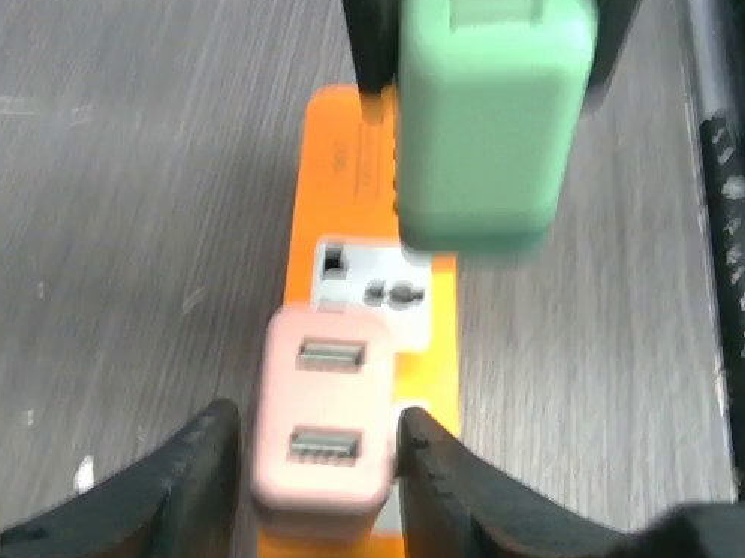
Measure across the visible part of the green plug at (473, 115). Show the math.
Physical size ≈ 2.6 cm
Edge pixels: (400, 115), (579, 115)
Size in the image = 579 - 400 = 179 px
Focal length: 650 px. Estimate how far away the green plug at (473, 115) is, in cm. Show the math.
Distance from the camera = focal length * physical size / size in the image = 650 * 2.6 / 179 = 9.4 cm
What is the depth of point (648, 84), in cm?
26.9
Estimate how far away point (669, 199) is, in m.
0.243
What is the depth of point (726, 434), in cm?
20.2
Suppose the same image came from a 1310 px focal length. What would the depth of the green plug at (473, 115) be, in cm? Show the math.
Distance from the camera = focal length * physical size / size in the image = 1310 * 2.6 / 179 = 19.0 cm
